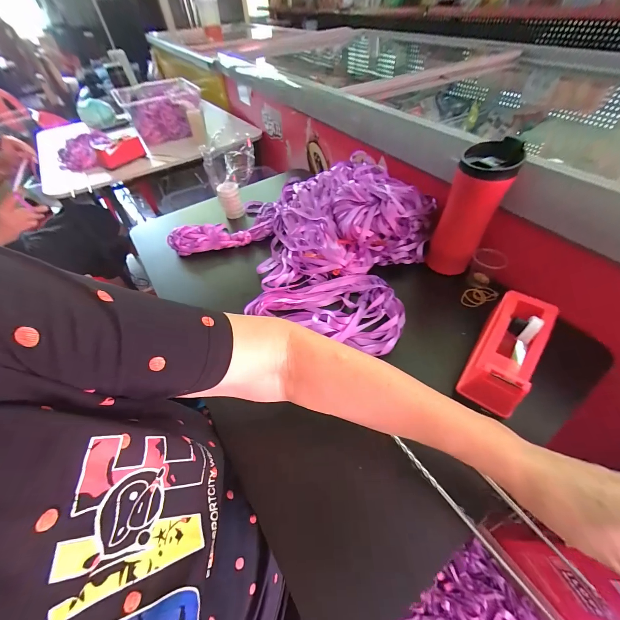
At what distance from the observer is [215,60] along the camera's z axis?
1377mm

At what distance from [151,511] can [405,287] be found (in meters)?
0.452

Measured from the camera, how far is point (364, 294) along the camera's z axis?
18.16 inches

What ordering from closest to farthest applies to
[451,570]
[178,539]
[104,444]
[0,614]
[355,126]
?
[0,614]
[104,444]
[178,539]
[451,570]
[355,126]

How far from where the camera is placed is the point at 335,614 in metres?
0.238

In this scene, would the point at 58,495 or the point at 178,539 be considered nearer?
the point at 58,495

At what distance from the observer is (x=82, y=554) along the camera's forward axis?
149 millimetres

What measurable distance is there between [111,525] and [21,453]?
0.235 feet

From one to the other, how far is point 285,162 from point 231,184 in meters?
0.637

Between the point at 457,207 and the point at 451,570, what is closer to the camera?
the point at 457,207

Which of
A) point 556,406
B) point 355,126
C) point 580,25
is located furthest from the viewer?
point 580,25

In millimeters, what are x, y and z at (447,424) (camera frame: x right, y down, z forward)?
(116, 97, 228)

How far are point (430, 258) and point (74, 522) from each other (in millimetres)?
531

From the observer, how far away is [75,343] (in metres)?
0.152

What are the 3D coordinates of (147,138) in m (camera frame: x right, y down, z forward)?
(-0.706, -0.748, 1.175)

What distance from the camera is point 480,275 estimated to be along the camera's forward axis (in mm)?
464

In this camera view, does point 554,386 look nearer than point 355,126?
Yes

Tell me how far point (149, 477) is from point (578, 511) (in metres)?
0.304

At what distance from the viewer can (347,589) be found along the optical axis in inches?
9.91

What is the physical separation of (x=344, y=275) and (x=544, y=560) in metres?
0.558

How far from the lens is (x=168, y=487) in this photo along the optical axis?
0.212m

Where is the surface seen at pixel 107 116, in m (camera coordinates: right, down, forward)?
(-1.134, -1.083, 1.508)

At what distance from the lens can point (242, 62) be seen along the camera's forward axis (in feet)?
3.776
